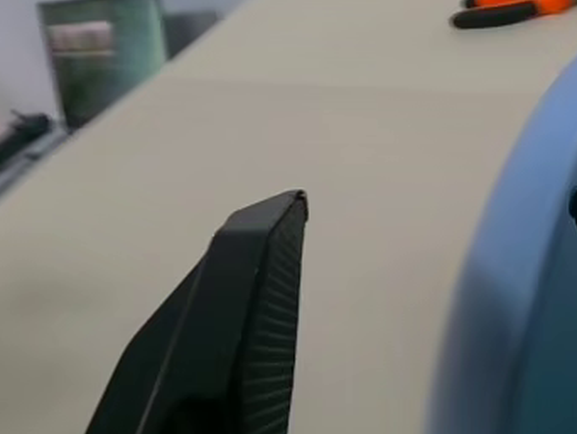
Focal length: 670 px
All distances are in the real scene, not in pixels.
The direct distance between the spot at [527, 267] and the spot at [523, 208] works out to 0.9 cm.
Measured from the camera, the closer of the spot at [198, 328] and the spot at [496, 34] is the spot at [198, 328].
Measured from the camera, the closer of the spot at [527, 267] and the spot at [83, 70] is the spot at [527, 267].
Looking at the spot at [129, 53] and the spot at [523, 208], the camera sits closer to the spot at [523, 208].
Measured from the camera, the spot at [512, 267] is 9.1 cm away.
